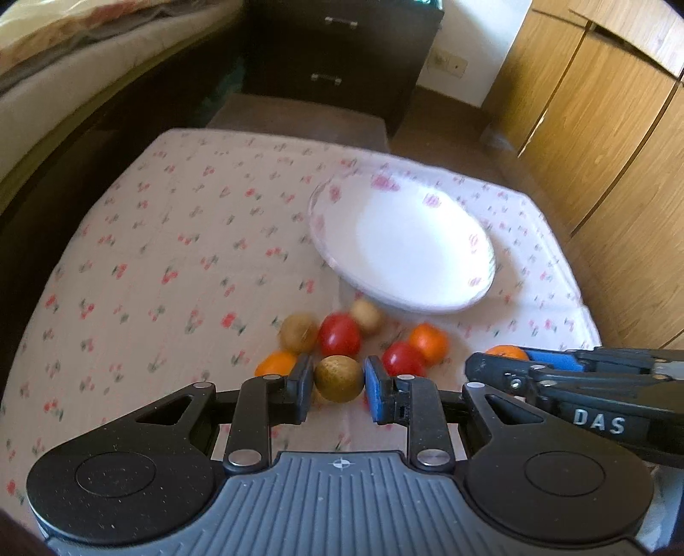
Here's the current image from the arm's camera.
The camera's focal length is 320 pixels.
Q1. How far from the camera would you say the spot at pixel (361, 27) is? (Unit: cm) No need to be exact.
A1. The range from the camera to the spot at pixel (361, 27) is 67 centimeters.

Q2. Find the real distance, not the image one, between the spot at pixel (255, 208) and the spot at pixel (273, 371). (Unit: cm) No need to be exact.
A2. Taking depth into account, the spot at pixel (255, 208) and the spot at pixel (273, 371) are 18 centimeters apart.

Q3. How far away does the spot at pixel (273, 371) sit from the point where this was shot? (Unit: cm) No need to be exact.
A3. In camera coordinates, the spot at pixel (273, 371) has a depth of 19 centimeters.

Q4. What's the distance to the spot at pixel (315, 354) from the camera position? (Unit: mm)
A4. Looking through the camera, the spot at pixel (315, 354) is about 220 millimeters away.

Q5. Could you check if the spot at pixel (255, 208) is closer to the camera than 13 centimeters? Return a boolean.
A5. false

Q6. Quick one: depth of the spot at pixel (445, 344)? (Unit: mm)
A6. In camera coordinates, the spot at pixel (445, 344) has a depth of 234 millimeters.

